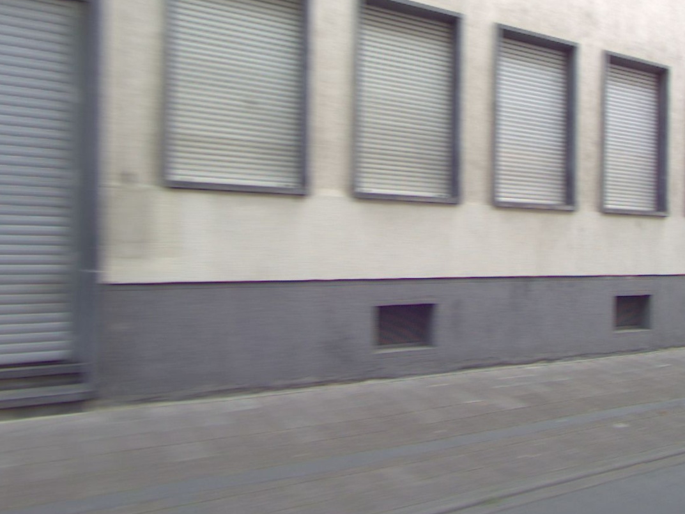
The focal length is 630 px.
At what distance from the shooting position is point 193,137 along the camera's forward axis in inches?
230

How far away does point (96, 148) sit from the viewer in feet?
17.7

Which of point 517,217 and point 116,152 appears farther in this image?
point 517,217

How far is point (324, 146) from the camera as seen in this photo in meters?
6.27

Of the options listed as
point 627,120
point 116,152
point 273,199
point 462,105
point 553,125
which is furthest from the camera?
point 627,120

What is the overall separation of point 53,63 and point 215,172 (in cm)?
155

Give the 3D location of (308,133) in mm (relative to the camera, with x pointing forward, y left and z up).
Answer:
(6143, 312, 1143)

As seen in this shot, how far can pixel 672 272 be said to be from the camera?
8.64m

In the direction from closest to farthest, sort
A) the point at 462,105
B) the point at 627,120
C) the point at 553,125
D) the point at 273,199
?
1. the point at 273,199
2. the point at 462,105
3. the point at 553,125
4. the point at 627,120

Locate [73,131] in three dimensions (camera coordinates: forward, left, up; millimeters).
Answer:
(5649, 2284, 1033)

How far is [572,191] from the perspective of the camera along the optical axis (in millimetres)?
7718

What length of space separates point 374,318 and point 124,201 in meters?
2.69

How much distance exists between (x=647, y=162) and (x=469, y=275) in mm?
3602

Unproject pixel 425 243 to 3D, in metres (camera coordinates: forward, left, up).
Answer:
(6.80, -0.91, 0.14)

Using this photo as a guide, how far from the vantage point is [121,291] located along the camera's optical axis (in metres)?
5.48

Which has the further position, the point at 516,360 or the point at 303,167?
the point at 516,360

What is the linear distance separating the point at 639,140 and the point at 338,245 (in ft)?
16.3

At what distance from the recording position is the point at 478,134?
23.1 feet

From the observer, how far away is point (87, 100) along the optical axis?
5.32 meters

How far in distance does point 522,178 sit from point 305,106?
117 inches

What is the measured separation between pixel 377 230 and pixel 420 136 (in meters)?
1.20

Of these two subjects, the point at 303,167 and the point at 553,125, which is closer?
the point at 303,167

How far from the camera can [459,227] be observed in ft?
22.9
